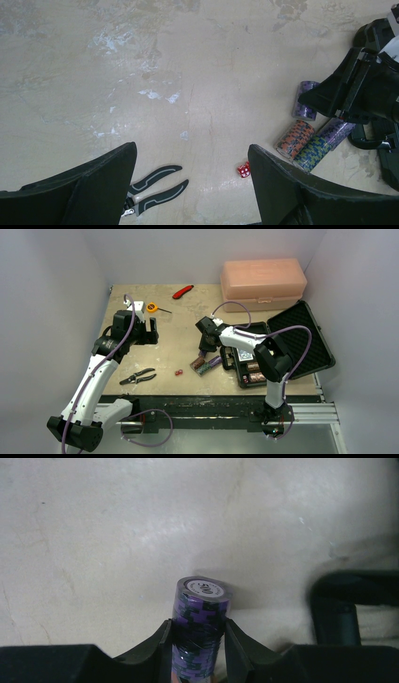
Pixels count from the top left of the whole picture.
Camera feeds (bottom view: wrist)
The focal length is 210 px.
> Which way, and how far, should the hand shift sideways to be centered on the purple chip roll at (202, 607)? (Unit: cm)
0.2 cm right
